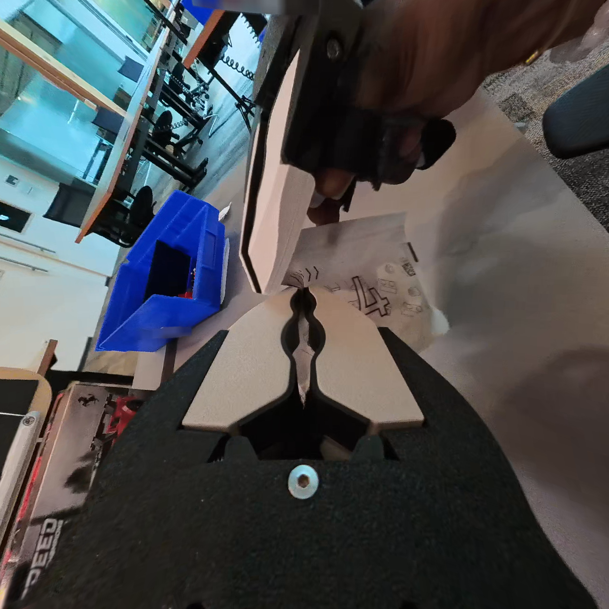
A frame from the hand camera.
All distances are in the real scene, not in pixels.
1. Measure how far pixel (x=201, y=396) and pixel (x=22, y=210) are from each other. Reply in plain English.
Pixel (x=201, y=396) and pixel (x=22, y=210) sit about 588.1 centimeters from each other.
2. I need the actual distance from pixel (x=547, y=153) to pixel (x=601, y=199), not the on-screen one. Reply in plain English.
As the crow flies, pixel (x=547, y=153) to pixel (x=601, y=199) is 22.5 centimeters.
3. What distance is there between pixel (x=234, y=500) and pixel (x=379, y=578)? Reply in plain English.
Going straight from pixel (x=234, y=500) to pixel (x=379, y=578) covers 2.6 centimeters.
